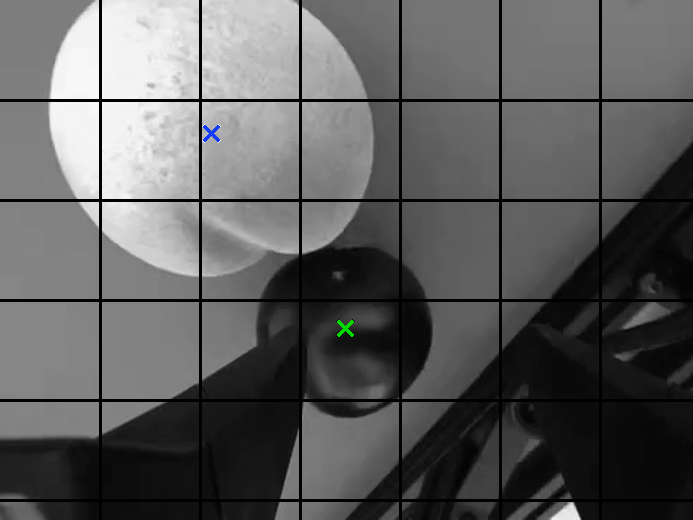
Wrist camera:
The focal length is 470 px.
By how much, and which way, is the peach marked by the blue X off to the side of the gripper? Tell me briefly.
For the peach marked by the blue X: 4.2 cm left.
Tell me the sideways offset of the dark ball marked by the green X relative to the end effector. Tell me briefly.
Roughly 1.8 cm left.
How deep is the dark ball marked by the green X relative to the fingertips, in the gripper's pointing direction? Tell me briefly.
2.8 cm in the pointing direction.
